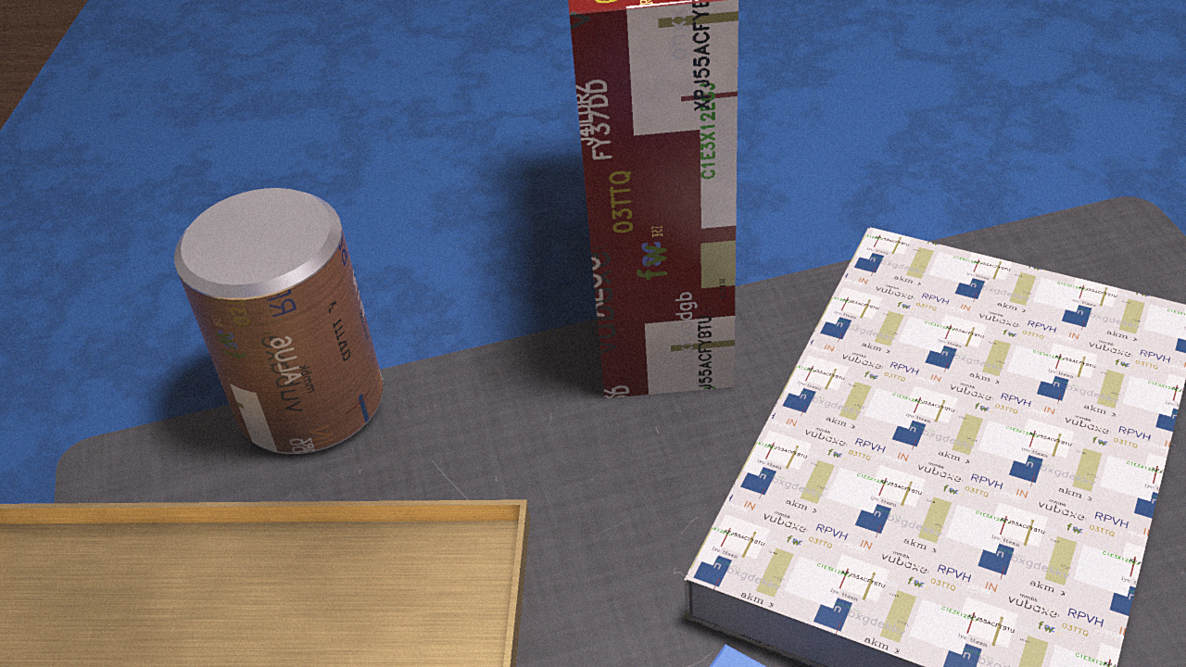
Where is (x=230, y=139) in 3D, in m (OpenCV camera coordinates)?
(-0.230, -0.123, 0.817)

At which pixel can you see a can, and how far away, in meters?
(282, 318), 0.557 meters

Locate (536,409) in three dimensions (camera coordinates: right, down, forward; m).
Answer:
(-0.027, 0.037, 0.631)

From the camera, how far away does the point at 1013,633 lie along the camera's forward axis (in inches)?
19.38

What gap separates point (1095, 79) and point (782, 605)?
18.08 inches

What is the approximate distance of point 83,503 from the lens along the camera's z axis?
1.935 ft

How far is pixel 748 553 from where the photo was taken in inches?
20.75

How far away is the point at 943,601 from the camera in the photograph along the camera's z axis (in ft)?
1.655

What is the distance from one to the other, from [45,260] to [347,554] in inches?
11.88

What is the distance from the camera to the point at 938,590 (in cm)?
50.8

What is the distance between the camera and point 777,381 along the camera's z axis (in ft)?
2.080

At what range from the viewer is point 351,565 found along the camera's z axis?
56.9 cm

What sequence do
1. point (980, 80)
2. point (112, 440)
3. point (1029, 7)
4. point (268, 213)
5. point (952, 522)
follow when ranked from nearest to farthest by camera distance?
point (952, 522) → point (268, 213) → point (112, 440) → point (980, 80) → point (1029, 7)

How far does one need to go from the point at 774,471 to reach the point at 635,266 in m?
0.109

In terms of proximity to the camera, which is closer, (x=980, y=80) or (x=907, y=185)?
(x=907, y=185)

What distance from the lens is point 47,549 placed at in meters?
0.587

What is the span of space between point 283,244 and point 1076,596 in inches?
14.11

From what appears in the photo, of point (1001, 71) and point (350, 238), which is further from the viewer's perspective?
point (1001, 71)
